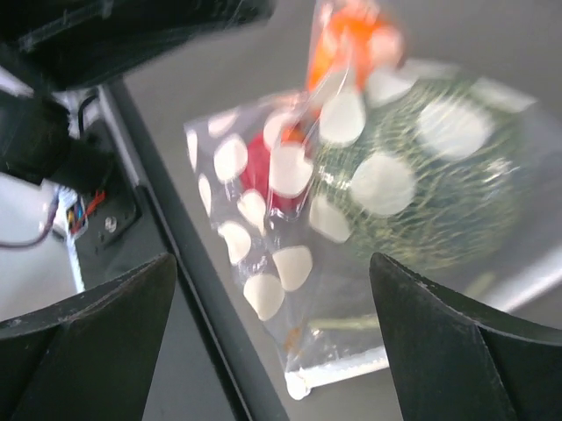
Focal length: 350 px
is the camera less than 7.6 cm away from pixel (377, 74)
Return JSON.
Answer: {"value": false}
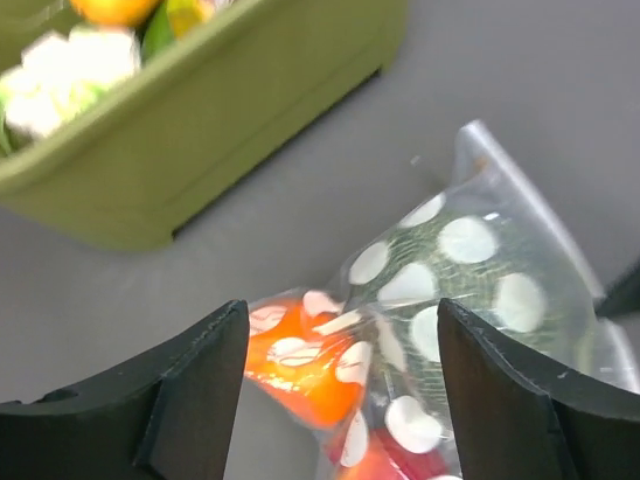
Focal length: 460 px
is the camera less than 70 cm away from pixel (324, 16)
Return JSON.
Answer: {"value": true}
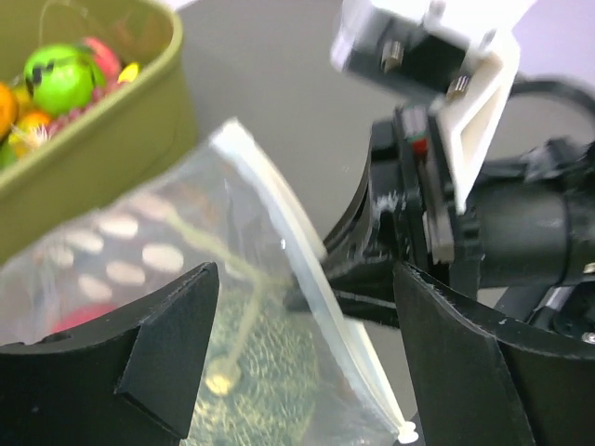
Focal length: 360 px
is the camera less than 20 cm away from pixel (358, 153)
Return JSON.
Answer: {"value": false}
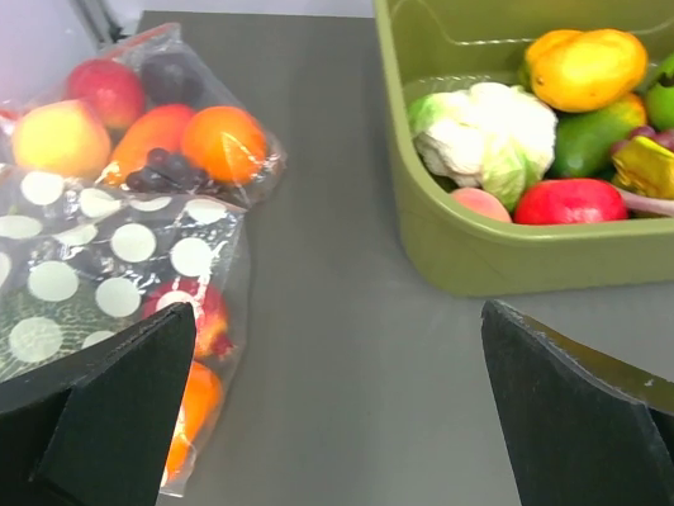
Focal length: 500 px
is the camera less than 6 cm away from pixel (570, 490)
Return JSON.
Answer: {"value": false}
